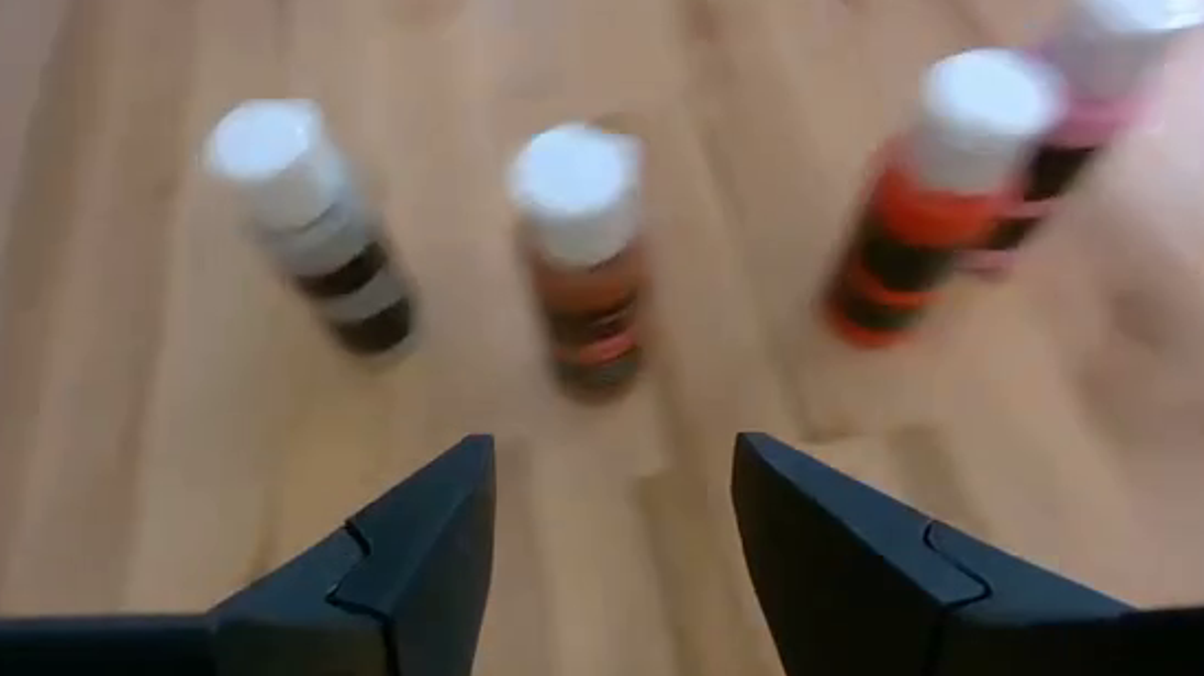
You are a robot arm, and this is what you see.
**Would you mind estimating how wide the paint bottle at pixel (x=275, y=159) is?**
It's about 0.029 metres across.

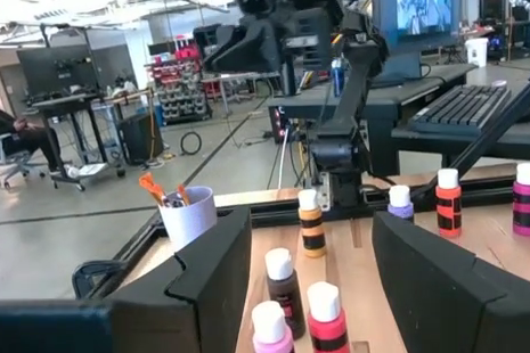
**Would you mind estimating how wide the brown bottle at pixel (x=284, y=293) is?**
It's about 0.031 metres across.

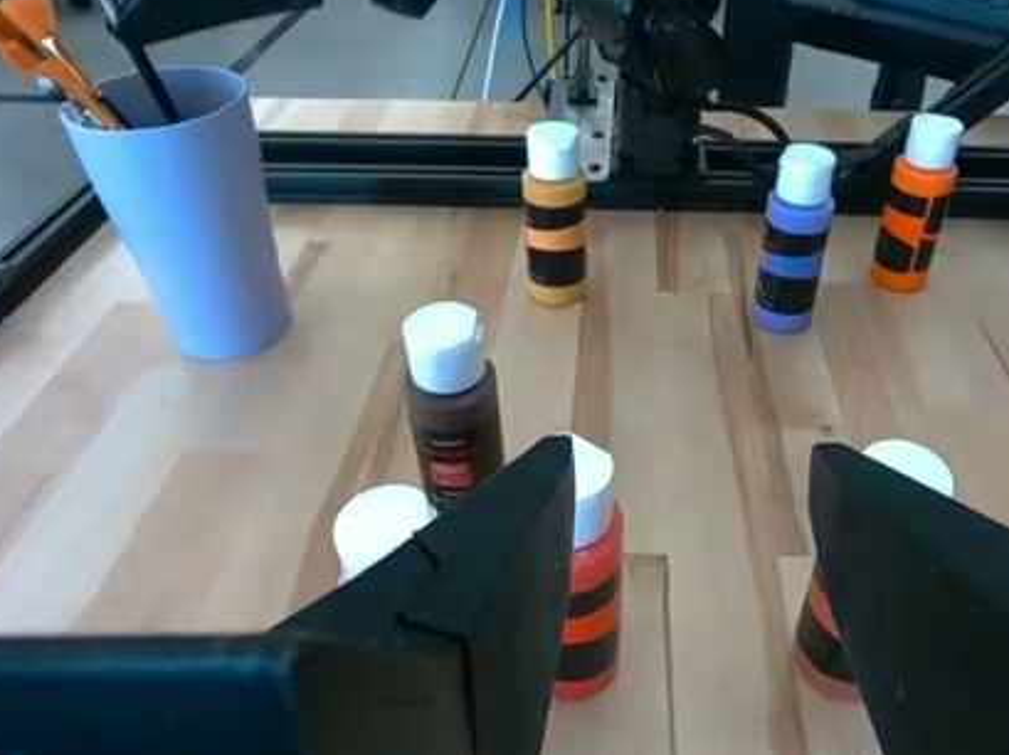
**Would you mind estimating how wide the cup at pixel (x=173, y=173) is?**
It's about 0.066 metres across.

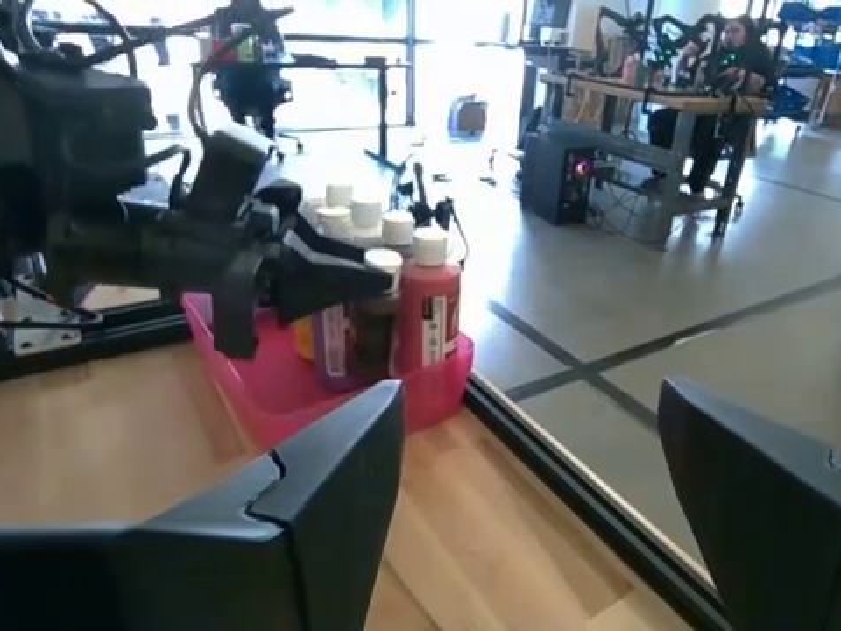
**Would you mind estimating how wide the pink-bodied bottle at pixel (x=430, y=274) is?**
It's about 0.046 metres across.

